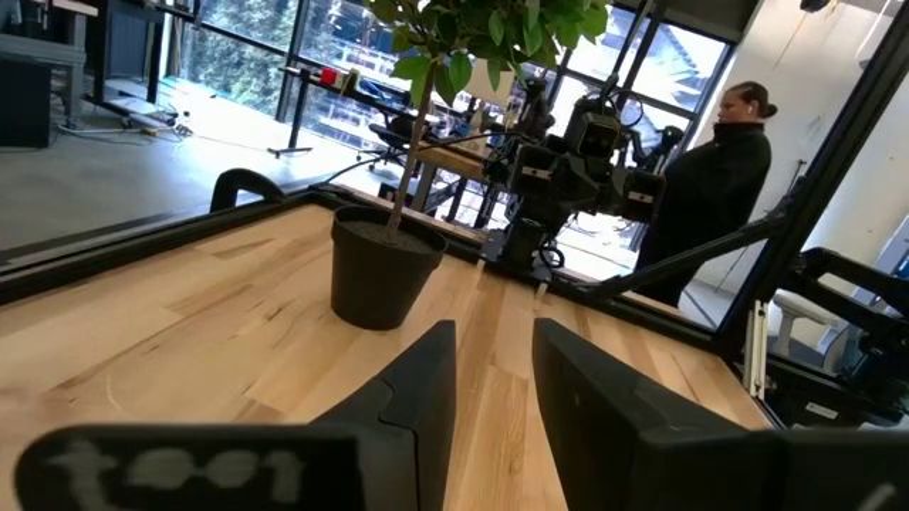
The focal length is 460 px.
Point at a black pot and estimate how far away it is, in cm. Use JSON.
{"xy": [379, 271], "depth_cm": 43.9}
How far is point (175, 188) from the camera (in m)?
2.869
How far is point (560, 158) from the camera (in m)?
0.556
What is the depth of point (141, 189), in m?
2.679
